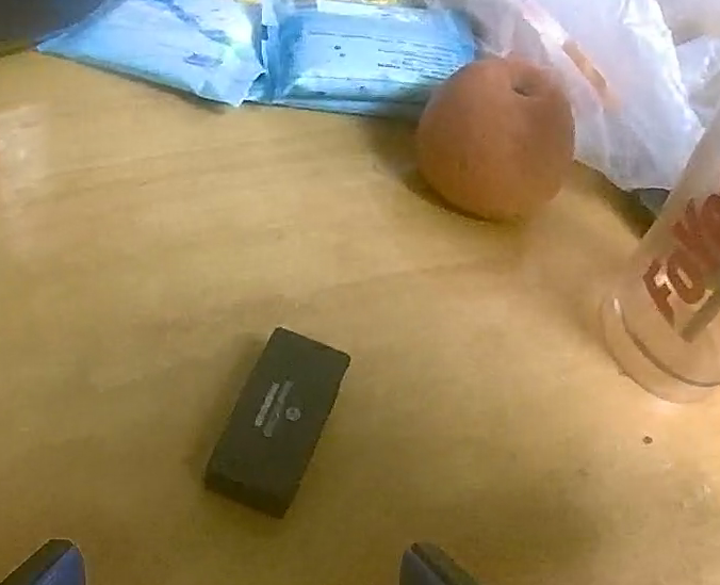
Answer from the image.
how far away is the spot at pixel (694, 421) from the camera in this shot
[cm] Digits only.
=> 34.7
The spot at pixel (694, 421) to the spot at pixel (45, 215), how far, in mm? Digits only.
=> 312
